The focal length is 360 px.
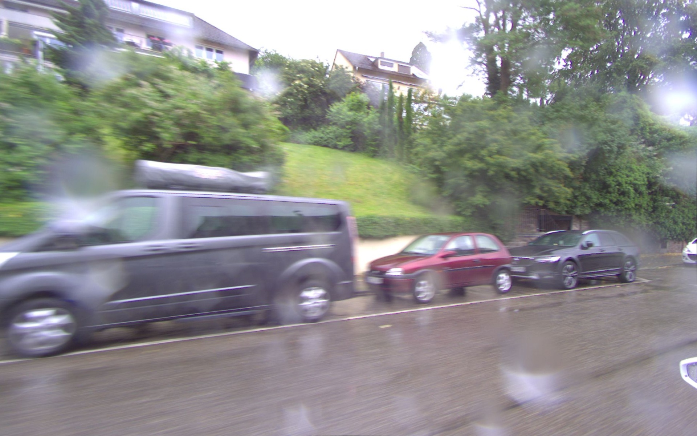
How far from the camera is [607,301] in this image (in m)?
7.51

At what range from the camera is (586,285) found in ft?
31.7

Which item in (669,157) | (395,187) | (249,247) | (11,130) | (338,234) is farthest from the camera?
(669,157)

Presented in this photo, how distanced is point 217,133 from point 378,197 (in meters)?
6.44

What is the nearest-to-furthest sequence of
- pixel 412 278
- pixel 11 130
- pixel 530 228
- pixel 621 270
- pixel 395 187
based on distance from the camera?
pixel 412 278 < pixel 11 130 < pixel 621 270 < pixel 395 187 < pixel 530 228

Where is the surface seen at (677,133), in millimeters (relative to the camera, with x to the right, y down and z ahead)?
(18448, -4721, 20233)

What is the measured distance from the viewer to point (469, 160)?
12.1m

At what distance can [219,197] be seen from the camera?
638 cm

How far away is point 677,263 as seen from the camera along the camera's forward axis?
1555 centimetres

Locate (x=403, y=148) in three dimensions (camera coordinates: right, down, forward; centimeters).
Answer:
(332, -444, 2279)

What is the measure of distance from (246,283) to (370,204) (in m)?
8.00

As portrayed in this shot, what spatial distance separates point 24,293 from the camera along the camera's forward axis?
12.9 feet

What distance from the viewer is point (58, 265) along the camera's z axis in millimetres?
4117

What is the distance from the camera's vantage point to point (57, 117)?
27.7 feet

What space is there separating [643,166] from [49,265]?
24.6m

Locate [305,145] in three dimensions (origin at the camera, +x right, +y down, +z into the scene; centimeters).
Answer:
(-291, -463, 2298)

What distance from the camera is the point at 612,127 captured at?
15.0 meters

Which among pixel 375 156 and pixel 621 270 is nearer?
pixel 621 270

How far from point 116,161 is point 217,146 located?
4.32 m

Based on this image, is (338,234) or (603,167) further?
(603,167)

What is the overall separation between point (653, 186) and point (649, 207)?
118cm

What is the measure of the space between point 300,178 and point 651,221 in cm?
2043

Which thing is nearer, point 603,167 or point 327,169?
point 327,169
